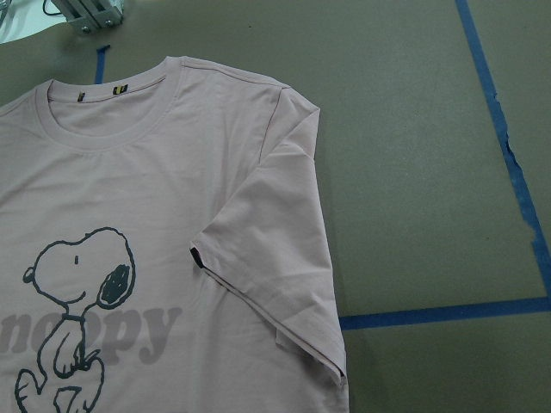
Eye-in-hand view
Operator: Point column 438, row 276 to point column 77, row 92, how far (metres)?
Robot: 0.44 metres
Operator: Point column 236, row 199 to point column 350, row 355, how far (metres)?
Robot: 0.16 metres
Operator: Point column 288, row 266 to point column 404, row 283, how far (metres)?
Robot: 0.09 metres
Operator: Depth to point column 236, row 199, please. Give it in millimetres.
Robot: 356 millimetres
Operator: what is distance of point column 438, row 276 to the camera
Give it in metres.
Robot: 0.30 metres
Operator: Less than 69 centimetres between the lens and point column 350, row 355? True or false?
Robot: true
